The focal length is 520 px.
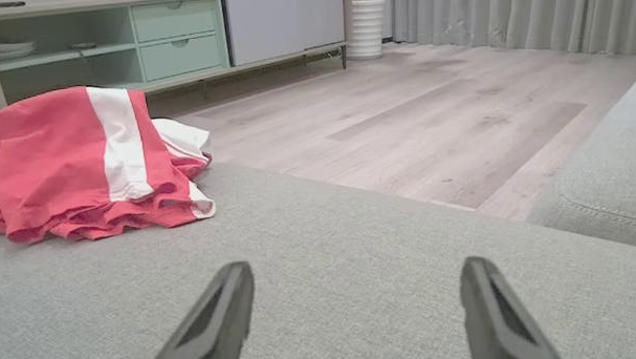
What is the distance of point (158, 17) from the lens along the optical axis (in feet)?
7.175

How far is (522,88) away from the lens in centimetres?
249.8

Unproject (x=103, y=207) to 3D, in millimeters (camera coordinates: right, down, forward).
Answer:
(-183, 24, 452)

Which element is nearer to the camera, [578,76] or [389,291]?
[389,291]

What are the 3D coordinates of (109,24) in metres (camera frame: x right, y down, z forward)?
(-0.825, -0.609, 2.170)

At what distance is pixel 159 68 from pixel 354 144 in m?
0.924

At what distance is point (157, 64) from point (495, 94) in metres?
1.494

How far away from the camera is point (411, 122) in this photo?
2.084 meters

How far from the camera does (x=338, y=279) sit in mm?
336

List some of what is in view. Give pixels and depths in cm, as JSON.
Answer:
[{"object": "low cabinet", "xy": [139, 41], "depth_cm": 213.9}]

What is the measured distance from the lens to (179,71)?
2308mm

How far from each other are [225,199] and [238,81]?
2620 millimetres

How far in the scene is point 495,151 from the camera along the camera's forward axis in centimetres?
168.2

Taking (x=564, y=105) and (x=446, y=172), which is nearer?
(x=446, y=172)

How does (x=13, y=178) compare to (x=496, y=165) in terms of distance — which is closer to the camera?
(x=13, y=178)

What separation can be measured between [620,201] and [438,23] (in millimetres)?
3682

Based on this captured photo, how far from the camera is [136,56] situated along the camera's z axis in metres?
2.145

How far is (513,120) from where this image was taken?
2021 millimetres
